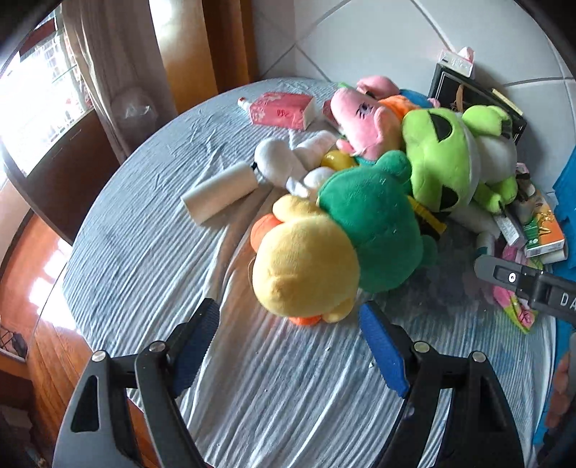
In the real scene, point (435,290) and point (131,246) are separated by 16 inches, point to point.
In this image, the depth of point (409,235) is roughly 7 inches.
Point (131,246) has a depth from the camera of 10 inches.
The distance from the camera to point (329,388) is 7 inches.
